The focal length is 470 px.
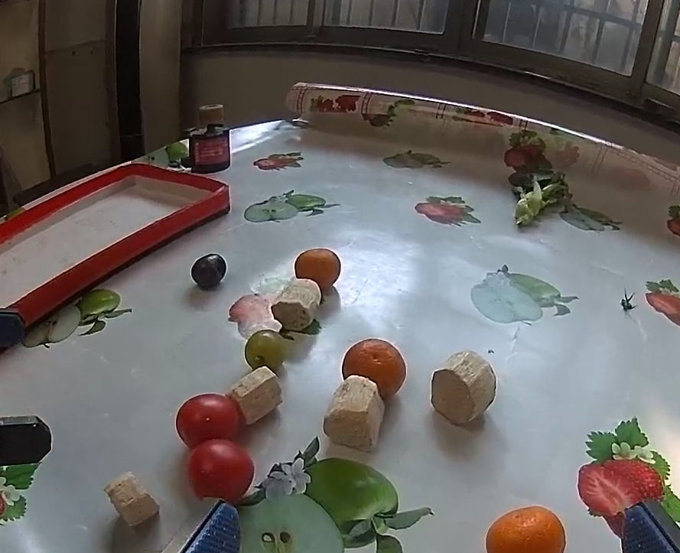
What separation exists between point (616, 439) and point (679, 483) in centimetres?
5.0

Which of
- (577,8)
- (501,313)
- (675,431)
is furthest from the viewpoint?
(577,8)

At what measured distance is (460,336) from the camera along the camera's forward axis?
32.1 centimetres

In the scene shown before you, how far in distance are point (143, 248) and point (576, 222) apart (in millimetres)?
482

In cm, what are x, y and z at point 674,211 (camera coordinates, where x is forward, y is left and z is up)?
(56.3, -47.8, 12.0)

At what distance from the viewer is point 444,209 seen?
52.4cm

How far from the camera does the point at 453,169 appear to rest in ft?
2.177

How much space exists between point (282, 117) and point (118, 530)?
1.948m

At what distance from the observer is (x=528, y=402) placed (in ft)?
0.868

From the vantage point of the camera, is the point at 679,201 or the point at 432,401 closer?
the point at 432,401

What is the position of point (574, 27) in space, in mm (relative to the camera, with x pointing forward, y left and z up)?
(1306, -727, 898)

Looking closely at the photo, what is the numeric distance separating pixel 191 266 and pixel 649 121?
1281 mm

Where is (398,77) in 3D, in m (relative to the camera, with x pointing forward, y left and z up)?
(1.562, -0.178, 0.712)

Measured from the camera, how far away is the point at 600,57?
1288 millimetres

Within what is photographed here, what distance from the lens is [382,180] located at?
1.951 feet

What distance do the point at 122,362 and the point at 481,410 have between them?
0.234 m

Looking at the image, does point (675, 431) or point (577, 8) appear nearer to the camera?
point (675, 431)

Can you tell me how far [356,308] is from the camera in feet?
1.139

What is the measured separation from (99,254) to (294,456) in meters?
0.255

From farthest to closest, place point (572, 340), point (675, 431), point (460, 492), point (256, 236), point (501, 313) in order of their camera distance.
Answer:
1. point (256, 236)
2. point (501, 313)
3. point (572, 340)
4. point (675, 431)
5. point (460, 492)

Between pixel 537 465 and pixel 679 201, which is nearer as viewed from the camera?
pixel 537 465

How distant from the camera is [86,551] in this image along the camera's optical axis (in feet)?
0.577

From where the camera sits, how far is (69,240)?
45.6 centimetres
